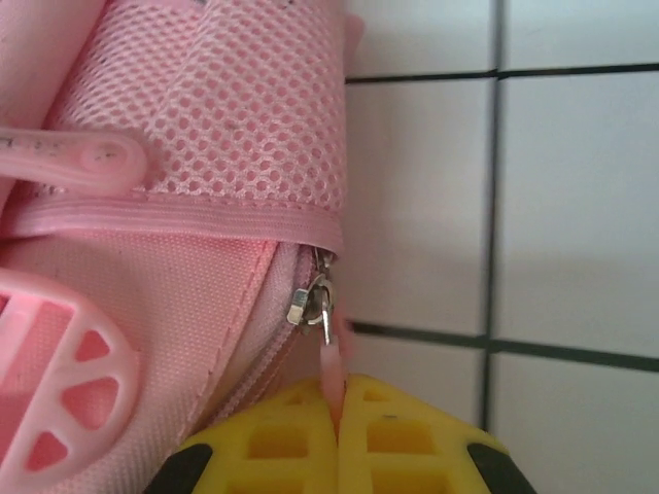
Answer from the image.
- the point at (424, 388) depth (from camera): 11.6 centimeters
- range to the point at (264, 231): 8.0 centimeters
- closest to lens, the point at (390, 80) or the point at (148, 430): The point at (148, 430)
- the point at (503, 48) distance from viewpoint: 15.4 centimeters
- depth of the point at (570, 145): 13.3 centimeters
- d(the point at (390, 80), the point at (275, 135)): 9.4 centimeters
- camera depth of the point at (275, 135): 8.5 centimeters
